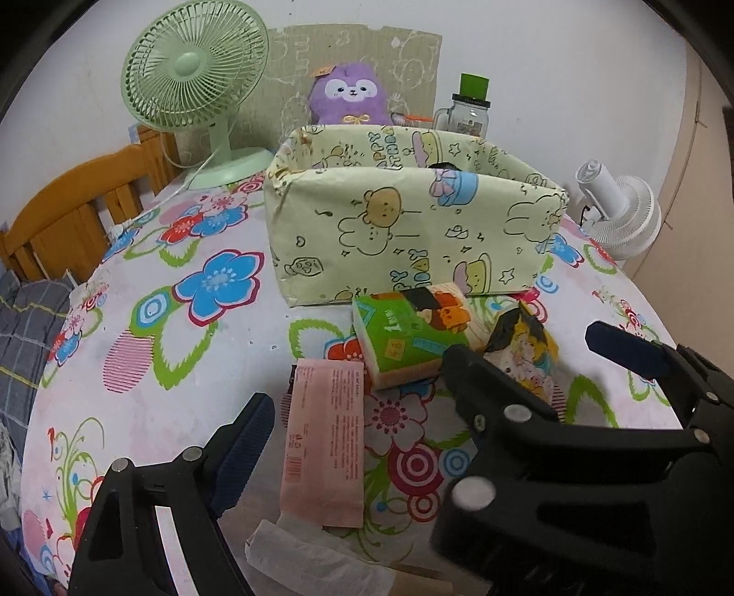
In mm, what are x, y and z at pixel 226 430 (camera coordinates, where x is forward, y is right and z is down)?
(82, -49, 38)

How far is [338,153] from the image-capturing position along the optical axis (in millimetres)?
240

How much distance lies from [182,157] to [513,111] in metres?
0.774

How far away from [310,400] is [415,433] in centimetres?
5.9

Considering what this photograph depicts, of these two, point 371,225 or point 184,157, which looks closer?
point 371,225

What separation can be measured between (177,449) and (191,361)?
0.205 ft

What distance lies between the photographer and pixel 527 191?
139 mm

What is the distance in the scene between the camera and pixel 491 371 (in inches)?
3.22

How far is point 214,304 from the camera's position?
0.644ft

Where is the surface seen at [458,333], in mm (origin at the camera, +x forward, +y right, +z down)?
(156, 50, 8)

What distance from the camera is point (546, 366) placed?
0.454 feet

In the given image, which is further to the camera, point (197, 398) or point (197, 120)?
point (197, 120)

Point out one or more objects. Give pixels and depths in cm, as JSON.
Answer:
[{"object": "pink packet", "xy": [326, 454], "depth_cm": 12.4}, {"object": "flowered desk", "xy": [152, 366], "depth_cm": 15.5}]

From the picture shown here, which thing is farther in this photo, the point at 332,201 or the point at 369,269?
the point at 369,269

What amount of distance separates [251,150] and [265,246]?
0.337 meters

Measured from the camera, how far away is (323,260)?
0.161m

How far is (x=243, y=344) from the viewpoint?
0.574 ft

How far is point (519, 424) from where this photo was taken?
56 mm
